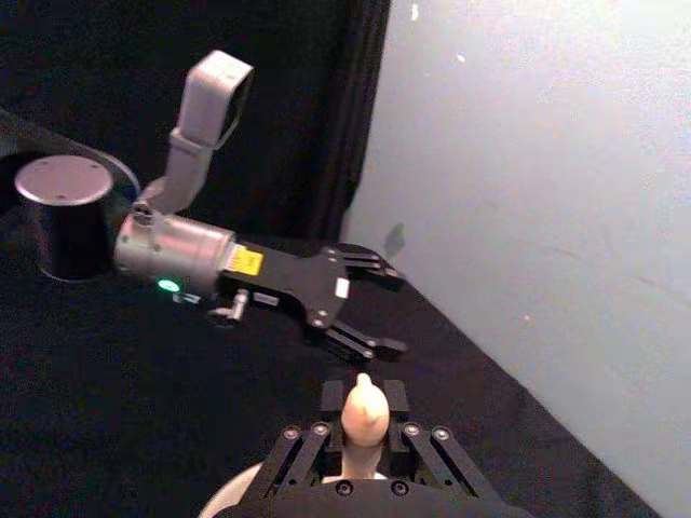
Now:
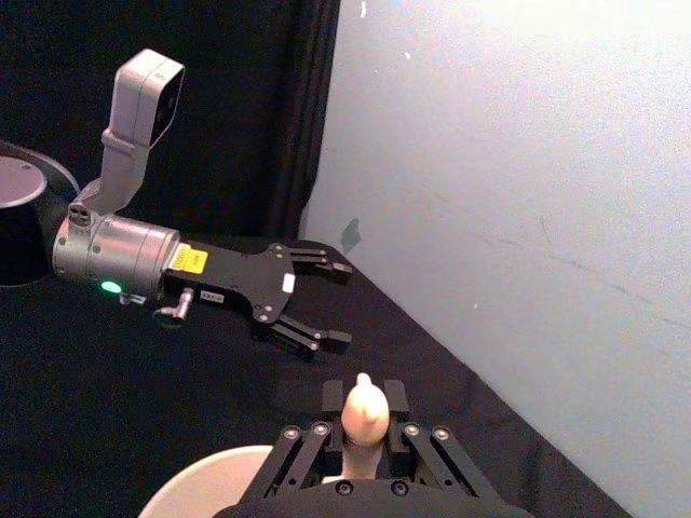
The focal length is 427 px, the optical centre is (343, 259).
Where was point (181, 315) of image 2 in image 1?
[236, 317]
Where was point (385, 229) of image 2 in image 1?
[432, 235]
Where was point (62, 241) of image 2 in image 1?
[124, 239]
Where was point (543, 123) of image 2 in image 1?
[610, 129]
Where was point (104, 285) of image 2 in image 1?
[161, 283]
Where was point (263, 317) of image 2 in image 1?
[318, 322]
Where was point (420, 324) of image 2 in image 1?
[466, 334]
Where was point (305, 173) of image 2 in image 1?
[349, 176]
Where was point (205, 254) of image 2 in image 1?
[260, 255]
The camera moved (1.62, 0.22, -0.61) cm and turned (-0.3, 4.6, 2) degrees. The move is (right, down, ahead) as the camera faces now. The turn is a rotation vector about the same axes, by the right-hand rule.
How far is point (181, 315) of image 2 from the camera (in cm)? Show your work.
In image 1: (236, 317)
Lens distortion: small
Without the rotation = (236, 317) rotated by (0.3, -4.6, -2) degrees = (201, 320)
Disparity in x = 201 - 181 = 20 px
Pixels from centre = 201 - 343 = -142 px
Depth = (focal length * move right - pixels from centre * move ahead) / disparity = (427 * 1.62 - (-142) * (-0.61)) / 20 = (691.74 - 86.62) / 20 = 605.12 / 20 = 30.3 cm
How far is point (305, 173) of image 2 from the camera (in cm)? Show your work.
In image 1: (349, 176)
Lens distortion: small
Without the rotation = (349, 176) rotated by (0.3, -4.6, -2) degrees = (312, 174)
Disparity in x = 312 - 305 = 7 px, too small to triangulate
Estimated depth ~ 95.3 cm
